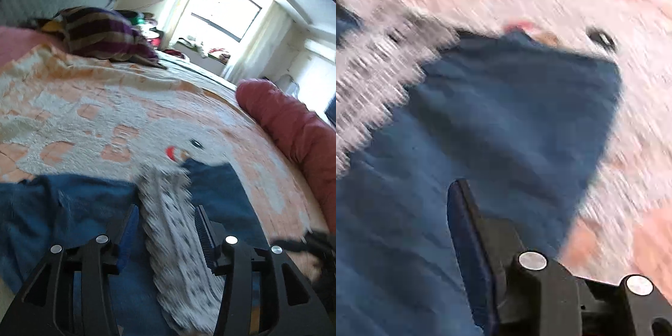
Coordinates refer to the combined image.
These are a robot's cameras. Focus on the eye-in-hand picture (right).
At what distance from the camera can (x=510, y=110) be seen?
21.2 centimetres

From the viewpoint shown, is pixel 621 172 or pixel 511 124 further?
pixel 621 172

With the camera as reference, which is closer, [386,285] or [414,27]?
[386,285]

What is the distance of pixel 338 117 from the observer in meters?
0.185

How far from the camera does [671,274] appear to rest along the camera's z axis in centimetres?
19.0

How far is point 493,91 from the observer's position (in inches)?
8.60

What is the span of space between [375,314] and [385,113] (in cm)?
10.9

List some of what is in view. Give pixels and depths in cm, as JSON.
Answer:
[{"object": "fuzzy blanket", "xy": [653, 54], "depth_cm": 32.2}, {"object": "pants", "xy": [396, 174], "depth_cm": 17.4}]

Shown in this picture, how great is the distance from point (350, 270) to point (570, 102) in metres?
0.150

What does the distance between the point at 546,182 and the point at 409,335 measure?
0.096 meters

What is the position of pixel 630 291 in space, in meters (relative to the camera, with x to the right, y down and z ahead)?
(0.030, 0.028, 0.079)

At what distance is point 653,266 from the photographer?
191 mm

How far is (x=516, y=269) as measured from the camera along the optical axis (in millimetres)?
82

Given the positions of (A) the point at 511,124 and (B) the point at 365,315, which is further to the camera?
(A) the point at 511,124

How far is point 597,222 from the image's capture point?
7.90 inches

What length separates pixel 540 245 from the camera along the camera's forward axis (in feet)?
0.551

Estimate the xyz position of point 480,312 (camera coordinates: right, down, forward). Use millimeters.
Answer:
(-3, 33, 80)

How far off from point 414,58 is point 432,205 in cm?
10.3
